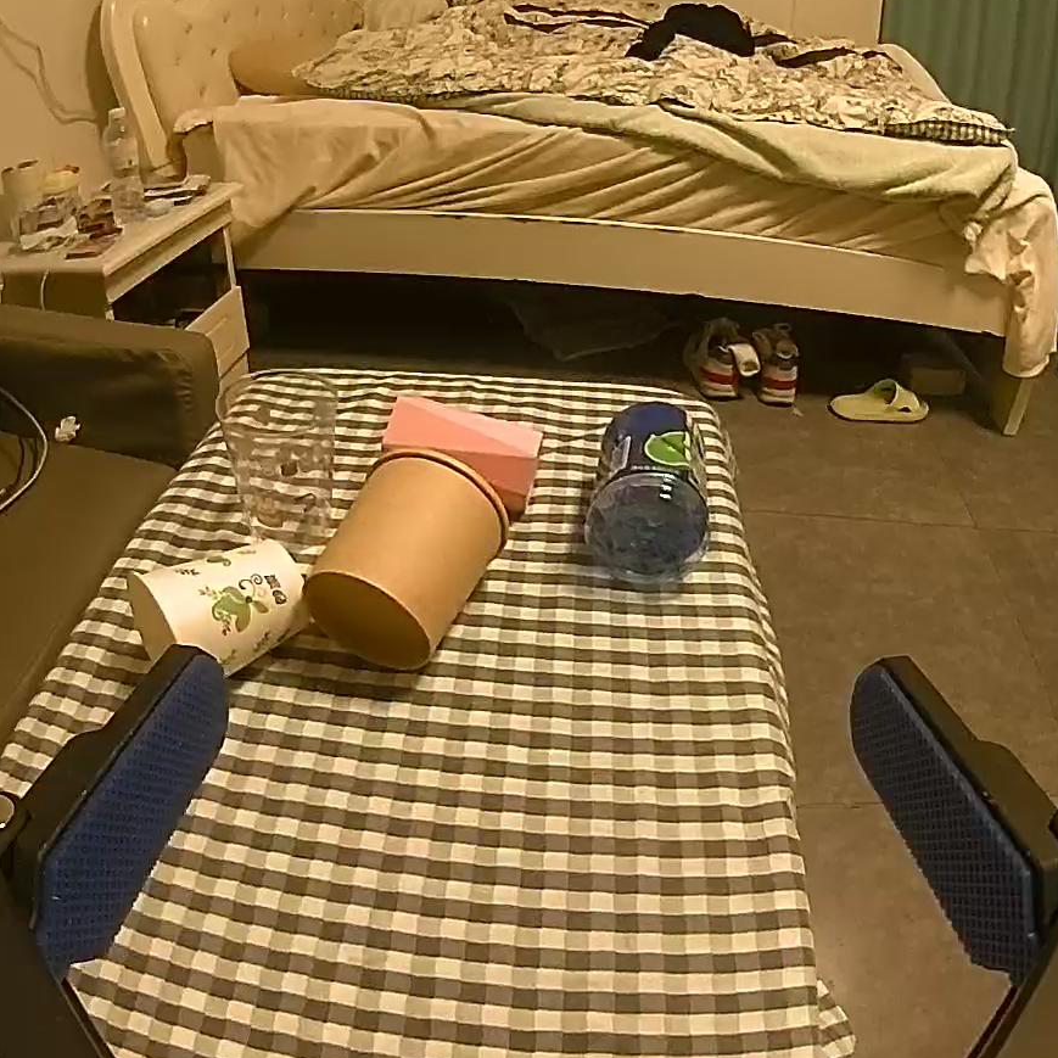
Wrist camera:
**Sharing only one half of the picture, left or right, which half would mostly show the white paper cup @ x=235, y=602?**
Left.

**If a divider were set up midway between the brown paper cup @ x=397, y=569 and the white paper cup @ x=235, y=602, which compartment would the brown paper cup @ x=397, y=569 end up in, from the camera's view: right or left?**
Right.

